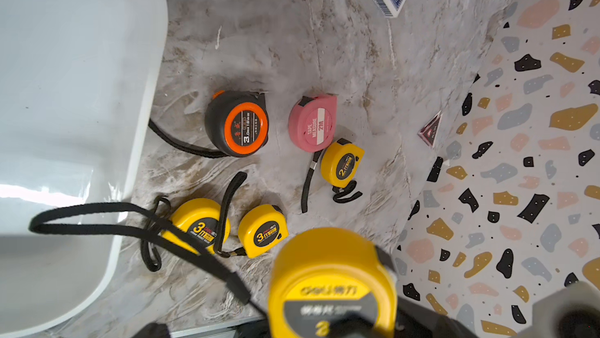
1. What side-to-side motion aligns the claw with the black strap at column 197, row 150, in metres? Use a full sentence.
To line the gripper up with the black strap at column 197, row 150, it needs to move 0.101 metres left.
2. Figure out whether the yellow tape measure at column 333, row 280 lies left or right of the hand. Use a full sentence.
Horizontally, the yellow tape measure at column 333, row 280 is offset from the gripper to the right.
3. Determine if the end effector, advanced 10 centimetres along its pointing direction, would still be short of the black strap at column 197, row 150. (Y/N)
Y.
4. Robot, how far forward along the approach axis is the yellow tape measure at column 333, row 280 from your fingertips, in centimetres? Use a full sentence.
The forward offset of the yellow tape measure at column 333, row 280 from the gripper's fingertips along the approach axis is 1.6 centimetres.
